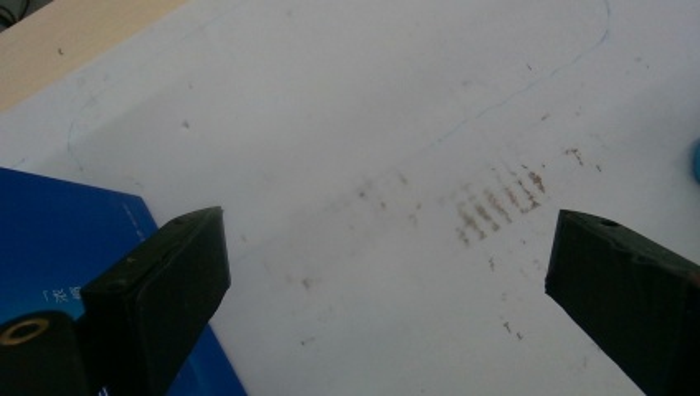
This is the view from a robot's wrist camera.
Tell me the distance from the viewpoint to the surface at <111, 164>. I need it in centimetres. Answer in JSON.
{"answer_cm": 28.4}

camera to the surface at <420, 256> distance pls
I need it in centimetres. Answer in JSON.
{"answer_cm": 25.7}

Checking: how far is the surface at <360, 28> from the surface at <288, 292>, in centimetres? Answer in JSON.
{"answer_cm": 20.9}

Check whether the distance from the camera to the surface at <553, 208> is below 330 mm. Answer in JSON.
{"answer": true}

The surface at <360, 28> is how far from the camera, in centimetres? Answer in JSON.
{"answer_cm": 27.8}

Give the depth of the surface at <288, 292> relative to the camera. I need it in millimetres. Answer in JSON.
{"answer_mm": 262}

